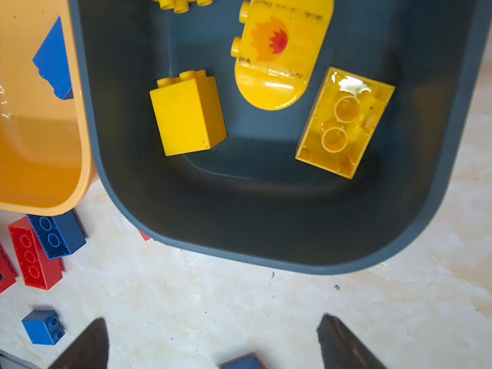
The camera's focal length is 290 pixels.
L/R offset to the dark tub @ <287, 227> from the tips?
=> right 4.3cm
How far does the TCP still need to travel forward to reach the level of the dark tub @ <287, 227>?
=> 6.9cm
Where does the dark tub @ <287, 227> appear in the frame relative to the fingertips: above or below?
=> above
